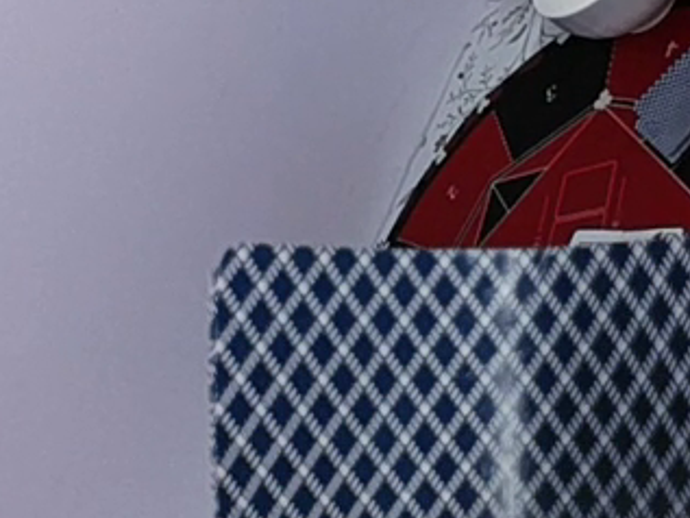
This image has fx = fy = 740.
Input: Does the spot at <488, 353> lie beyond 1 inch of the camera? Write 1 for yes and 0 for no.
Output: 1
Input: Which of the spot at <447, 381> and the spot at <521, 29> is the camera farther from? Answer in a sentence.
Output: Of the spot at <447, 381> and the spot at <521, 29>, the more distant from the viewpoint is the spot at <521, 29>.
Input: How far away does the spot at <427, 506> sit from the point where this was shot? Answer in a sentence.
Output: Measured from the camera, the spot at <427, 506> is 2.5 inches away.
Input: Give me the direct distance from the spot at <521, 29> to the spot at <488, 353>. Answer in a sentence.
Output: The straight-line distance between the spot at <521, 29> and the spot at <488, 353> is 24.5 inches.
